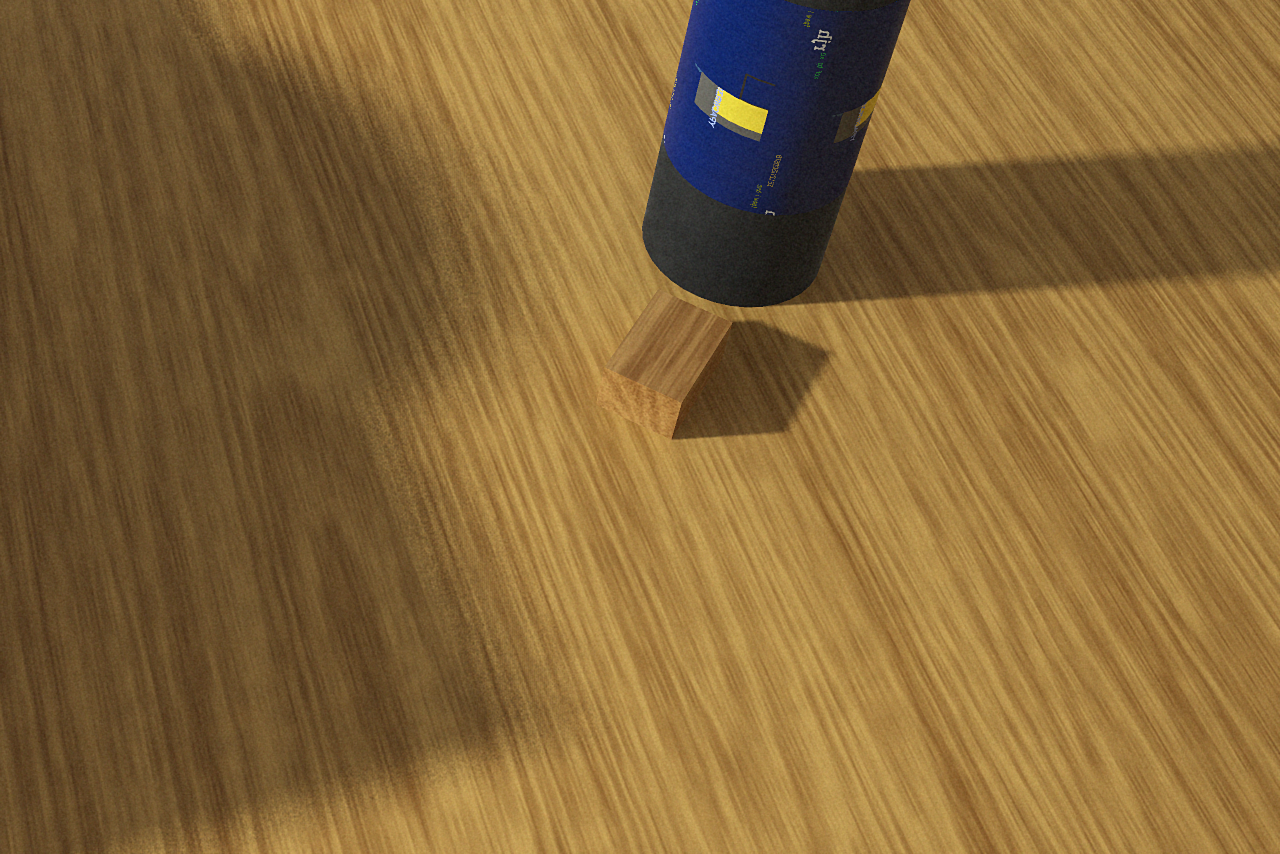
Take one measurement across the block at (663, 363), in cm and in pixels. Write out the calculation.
Real span ≈ 2.7 cm
Edge pixels: (624, 338), (703, 388)
Span in pixels = √((703 - 624)² + (388 - 338)²) = 93 px
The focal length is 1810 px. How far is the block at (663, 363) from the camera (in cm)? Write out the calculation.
Depth = focal length · real span / span in pixels = 1810 · 2.7 / 93 = 52.5 cm
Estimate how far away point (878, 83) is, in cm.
52.5
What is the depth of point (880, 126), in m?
0.646
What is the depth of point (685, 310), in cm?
54.6
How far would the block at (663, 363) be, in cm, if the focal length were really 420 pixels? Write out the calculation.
Depth = focal length · real span / span in pixels = 420 · 2.7 / 93 = 12.2 cm
